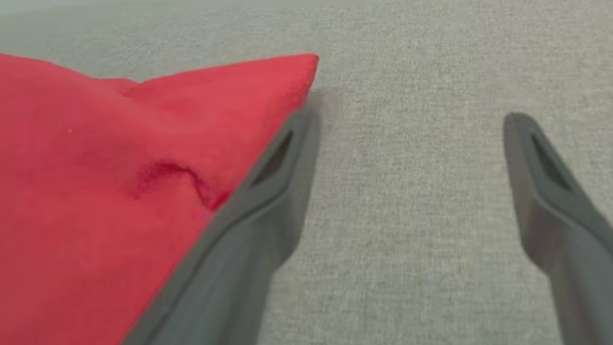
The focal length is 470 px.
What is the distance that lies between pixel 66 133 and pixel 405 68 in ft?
0.536

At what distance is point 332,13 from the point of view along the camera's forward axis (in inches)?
12.98

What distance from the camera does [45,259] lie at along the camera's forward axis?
0.201m

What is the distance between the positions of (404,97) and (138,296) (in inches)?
5.58

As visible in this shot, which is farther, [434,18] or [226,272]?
[434,18]

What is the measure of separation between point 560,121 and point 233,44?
0.224 m

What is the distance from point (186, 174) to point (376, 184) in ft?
0.246

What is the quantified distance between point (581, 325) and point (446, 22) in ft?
0.817

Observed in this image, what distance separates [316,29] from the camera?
0.316 metres

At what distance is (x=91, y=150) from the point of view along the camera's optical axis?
8.67 inches

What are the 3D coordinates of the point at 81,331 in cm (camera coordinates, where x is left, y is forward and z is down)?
(7.2, 18.3, 5.1)

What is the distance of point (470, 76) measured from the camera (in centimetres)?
23.3

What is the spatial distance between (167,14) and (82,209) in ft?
0.832

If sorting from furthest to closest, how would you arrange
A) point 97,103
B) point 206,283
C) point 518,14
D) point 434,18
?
point 434,18
point 518,14
point 97,103
point 206,283

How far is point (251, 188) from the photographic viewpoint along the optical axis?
0.088 metres

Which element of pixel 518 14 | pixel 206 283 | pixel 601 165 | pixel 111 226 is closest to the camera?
pixel 206 283

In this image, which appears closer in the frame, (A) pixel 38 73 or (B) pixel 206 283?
(B) pixel 206 283

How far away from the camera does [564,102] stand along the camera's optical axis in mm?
201

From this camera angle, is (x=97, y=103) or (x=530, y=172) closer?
(x=530, y=172)

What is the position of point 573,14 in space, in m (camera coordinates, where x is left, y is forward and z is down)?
(-0.160, 0.249, -0.094)

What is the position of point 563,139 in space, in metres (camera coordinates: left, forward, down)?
(-0.111, 0.187, -0.013)

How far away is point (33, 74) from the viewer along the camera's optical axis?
0.267m

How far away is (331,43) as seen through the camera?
0.972 feet
